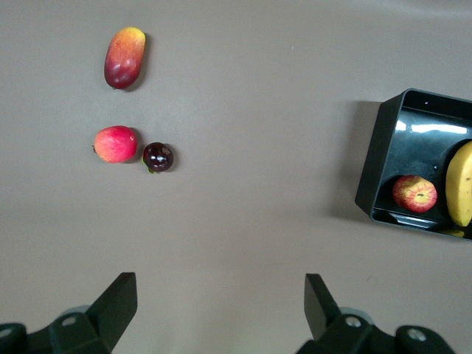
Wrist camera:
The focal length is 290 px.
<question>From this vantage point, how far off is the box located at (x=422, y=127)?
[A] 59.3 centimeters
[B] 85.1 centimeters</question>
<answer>A</answer>
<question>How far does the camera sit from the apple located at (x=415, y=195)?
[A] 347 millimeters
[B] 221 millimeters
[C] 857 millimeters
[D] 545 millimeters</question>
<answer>D</answer>
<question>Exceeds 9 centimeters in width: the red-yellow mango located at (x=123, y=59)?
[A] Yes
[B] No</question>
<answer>B</answer>
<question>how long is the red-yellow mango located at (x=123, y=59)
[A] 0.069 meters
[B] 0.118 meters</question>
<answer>B</answer>
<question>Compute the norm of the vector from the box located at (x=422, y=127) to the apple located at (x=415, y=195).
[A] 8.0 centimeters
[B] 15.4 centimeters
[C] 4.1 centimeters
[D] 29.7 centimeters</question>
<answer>B</answer>
